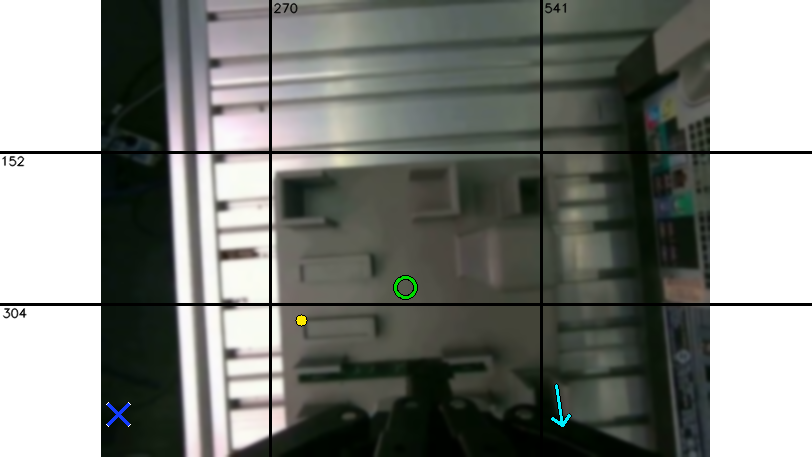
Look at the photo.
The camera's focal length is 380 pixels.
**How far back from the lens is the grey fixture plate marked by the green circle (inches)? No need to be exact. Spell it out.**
Twelve inches

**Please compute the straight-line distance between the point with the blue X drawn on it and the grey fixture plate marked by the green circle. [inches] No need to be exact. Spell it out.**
Fifty inches

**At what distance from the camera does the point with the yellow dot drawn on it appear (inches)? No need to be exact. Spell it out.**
Eleven inches

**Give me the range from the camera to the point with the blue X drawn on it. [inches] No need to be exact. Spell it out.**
Forty-four inches

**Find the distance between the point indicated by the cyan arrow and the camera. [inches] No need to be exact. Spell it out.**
Four inches

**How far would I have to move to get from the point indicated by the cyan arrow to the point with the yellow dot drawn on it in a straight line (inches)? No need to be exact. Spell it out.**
Nine inches

